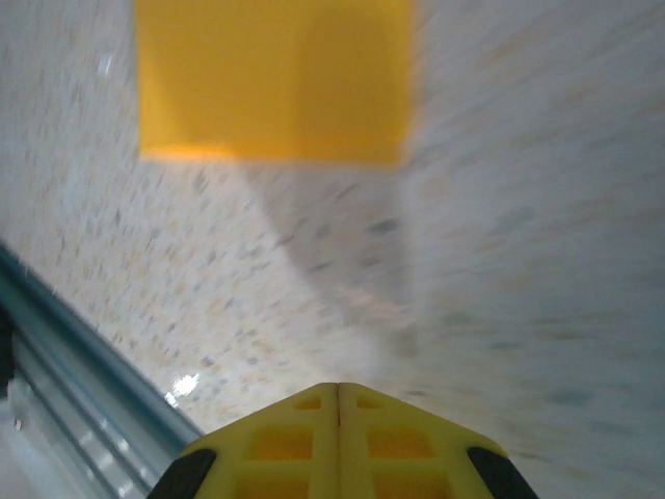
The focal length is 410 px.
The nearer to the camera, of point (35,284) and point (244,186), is point (244,186).
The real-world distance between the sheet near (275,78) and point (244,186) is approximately 1.2 in.
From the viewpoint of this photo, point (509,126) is 2.9 in away.
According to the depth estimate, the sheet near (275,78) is 4.1 in from the camera.
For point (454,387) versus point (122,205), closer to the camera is point (454,387).
